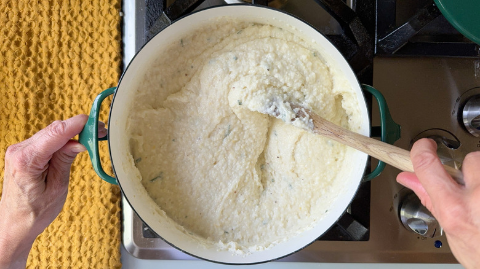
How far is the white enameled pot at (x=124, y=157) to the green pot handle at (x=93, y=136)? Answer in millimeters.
74 mm
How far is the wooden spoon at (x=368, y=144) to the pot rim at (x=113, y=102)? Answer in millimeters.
252 mm
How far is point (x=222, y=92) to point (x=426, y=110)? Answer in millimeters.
251 mm
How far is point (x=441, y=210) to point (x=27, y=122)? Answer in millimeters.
452 mm
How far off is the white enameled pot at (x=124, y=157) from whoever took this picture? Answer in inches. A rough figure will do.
20 in
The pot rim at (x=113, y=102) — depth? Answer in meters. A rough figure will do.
0.46 m
